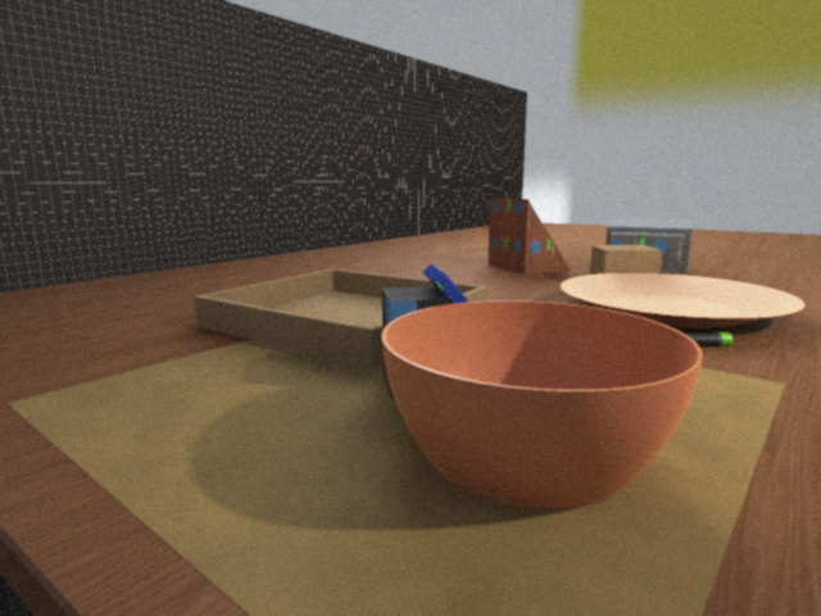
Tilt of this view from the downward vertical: 77 deg
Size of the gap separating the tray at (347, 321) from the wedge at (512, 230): 11.1 inches
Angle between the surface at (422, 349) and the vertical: 15 deg
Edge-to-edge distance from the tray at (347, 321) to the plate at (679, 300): 3.6 inches
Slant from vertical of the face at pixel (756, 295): 66 deg
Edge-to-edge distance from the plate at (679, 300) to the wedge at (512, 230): 6.1 inches
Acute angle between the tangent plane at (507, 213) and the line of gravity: 0 deg
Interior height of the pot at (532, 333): 2.6 inches
